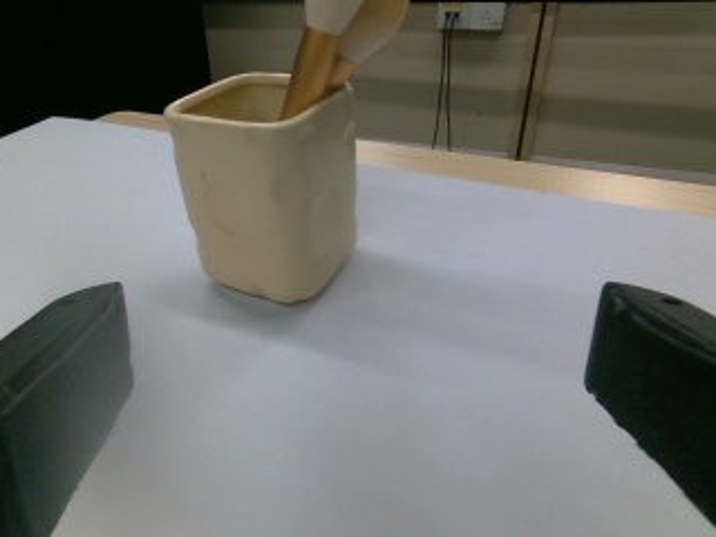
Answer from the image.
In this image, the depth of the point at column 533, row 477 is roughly nineteen centimetres.
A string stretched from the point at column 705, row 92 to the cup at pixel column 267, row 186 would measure one hundred thirty-nine centimetres.
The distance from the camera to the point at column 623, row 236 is thirty-three centimetres.
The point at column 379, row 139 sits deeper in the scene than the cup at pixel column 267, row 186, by one hundred thirty-nine centimetres.
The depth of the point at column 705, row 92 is one hundred twenty-four centimetres.
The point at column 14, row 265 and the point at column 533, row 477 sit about thirty-four centimetres from each other.
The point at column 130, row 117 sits sixty-five centimetres from the camera.
